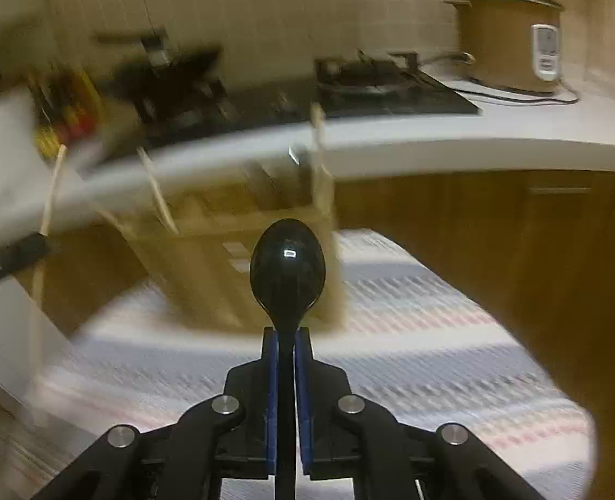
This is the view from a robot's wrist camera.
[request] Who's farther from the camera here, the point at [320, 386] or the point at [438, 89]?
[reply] The point at [438, 89]
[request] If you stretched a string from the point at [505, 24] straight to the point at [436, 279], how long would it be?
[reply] About 54.9 centimetres
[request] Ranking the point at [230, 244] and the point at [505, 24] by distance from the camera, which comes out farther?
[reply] The point at [505, 24]
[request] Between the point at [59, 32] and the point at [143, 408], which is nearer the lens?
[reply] The point at [143, 408]
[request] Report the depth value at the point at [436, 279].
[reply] About 33.7 centimetres
